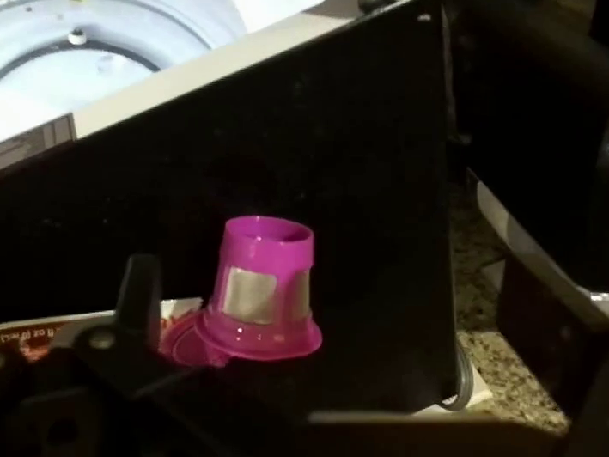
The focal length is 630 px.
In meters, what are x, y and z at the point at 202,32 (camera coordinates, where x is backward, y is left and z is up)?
(-0.439, 0.073, 0.139)

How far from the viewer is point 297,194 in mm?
267

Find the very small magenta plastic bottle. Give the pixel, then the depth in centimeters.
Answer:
[268,295], 23.7 centimeters

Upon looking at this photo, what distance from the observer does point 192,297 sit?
11.12 inches

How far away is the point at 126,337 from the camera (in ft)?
0.373

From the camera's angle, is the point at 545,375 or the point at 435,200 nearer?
the point at 545,375

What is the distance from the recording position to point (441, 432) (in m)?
0.099

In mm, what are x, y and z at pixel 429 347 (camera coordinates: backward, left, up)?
(-390, -72, -71)

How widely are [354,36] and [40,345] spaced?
0.184 m

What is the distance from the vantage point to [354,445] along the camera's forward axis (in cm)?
9.1

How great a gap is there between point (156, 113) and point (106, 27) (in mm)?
243

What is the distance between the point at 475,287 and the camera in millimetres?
606

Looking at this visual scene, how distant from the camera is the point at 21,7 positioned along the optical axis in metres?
0.393

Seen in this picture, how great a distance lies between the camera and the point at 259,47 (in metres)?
0.229

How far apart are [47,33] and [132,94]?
0.760 ft

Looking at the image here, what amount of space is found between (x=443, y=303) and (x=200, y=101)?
0.661 ft

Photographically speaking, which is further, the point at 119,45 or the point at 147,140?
the point at 119,45

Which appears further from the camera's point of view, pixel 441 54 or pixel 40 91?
pixel 40 91
